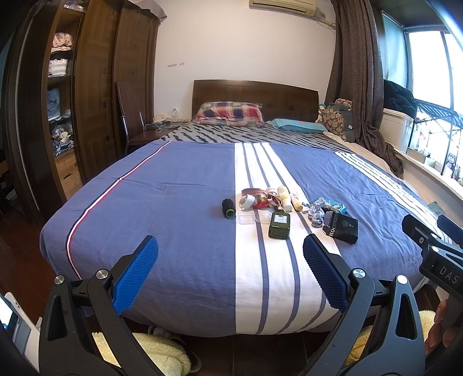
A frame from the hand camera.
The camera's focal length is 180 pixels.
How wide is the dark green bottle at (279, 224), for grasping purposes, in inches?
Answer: 1.6 inches
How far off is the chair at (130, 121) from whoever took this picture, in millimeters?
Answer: 1446 millimeters
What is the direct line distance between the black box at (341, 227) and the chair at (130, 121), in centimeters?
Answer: 180.1 centimeters
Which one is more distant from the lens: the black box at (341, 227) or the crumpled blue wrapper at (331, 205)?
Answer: the crumpled blue wrapper
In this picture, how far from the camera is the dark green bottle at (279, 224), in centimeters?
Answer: 33.0 centimeters
